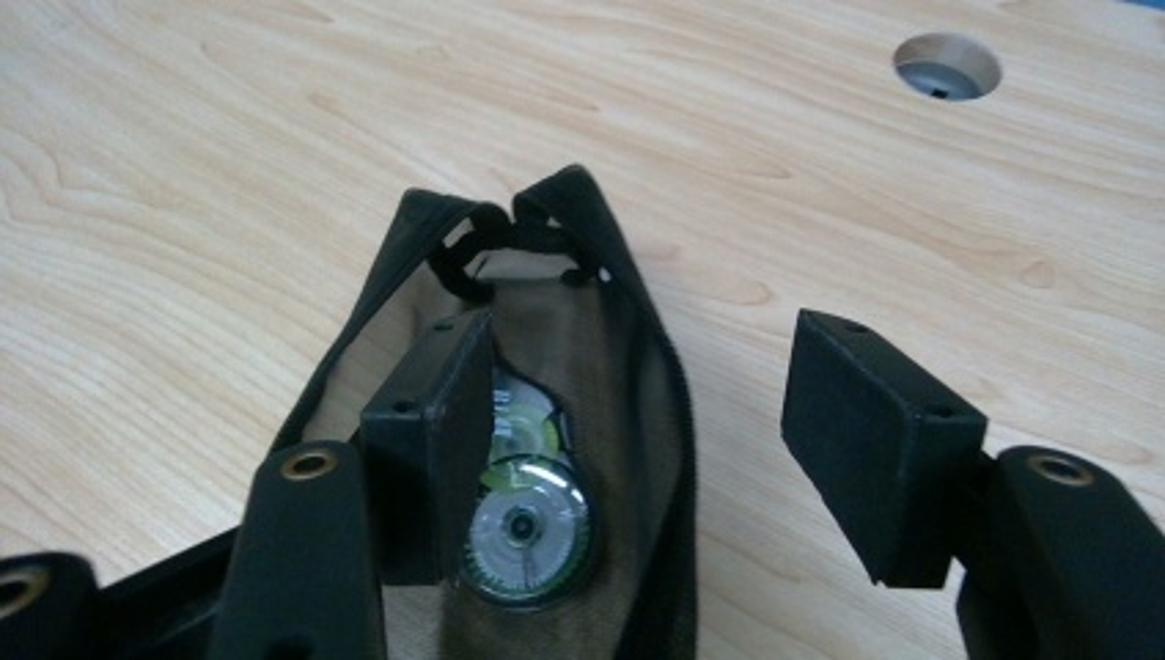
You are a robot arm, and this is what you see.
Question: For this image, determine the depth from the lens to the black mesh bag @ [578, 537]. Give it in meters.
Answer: 0.186

